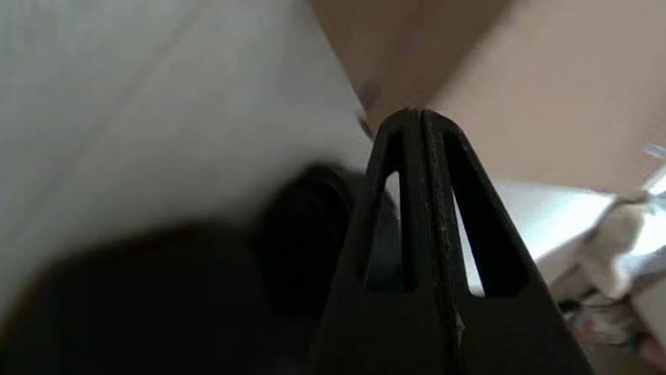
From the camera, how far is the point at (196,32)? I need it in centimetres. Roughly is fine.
41 centimetres
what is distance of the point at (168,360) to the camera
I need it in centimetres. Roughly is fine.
47 centimetres
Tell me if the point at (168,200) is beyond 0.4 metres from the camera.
yes
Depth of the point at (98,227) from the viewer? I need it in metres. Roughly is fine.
0.54 metres
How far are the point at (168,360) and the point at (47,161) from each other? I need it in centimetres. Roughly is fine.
19 centimetres
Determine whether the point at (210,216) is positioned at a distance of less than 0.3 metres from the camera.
no
